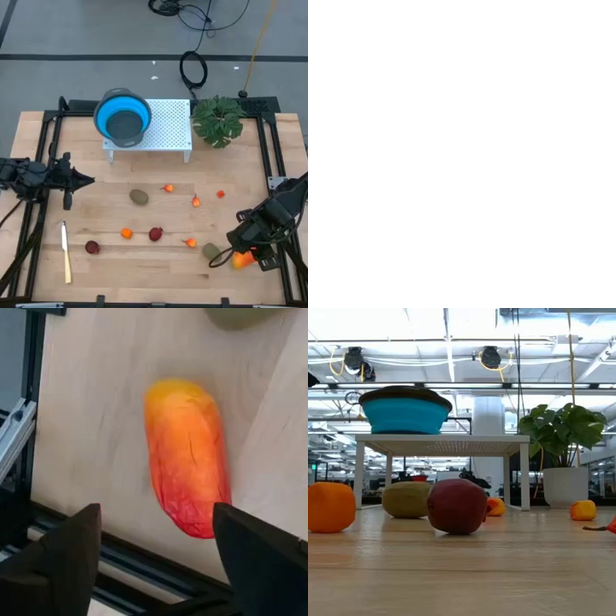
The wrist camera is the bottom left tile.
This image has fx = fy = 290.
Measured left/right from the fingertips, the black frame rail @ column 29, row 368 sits 10cm left.
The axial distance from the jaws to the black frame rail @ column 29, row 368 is 18cm.
